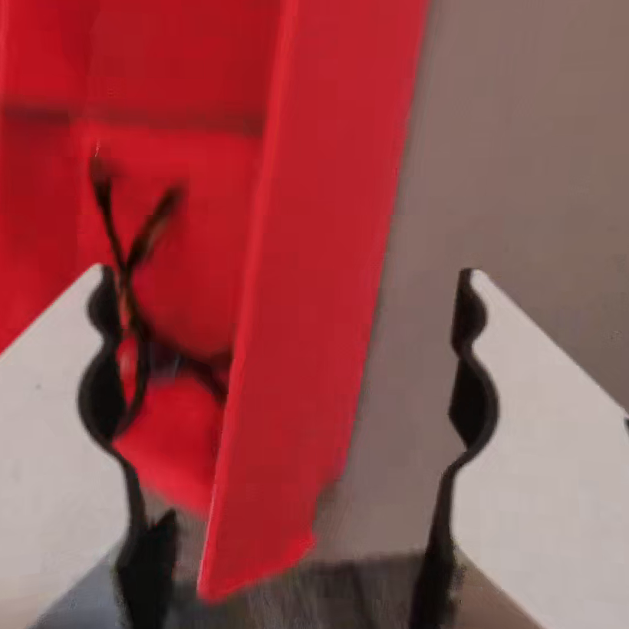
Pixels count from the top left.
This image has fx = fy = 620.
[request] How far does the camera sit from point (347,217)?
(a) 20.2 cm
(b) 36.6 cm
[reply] (a)
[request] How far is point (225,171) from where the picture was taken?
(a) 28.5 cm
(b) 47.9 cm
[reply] (a)
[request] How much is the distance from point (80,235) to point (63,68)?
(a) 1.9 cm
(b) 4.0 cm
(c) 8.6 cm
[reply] (c)
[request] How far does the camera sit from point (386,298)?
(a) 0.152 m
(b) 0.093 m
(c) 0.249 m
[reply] (c)
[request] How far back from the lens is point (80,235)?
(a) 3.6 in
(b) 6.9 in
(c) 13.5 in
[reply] (c)
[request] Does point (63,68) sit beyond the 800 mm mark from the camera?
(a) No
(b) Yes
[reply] (a)
